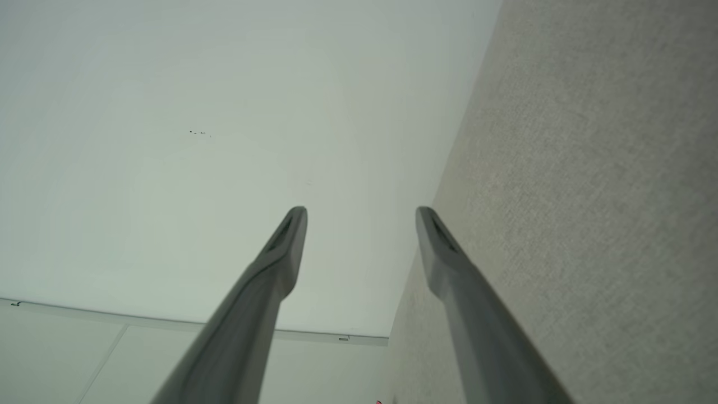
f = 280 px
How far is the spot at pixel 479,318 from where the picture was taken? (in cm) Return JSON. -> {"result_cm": 6.5}
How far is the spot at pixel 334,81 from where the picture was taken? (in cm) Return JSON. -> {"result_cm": 53.5}
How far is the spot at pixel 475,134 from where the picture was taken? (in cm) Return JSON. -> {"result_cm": 32.5}
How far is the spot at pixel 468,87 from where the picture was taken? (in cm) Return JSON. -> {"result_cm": 52.4}
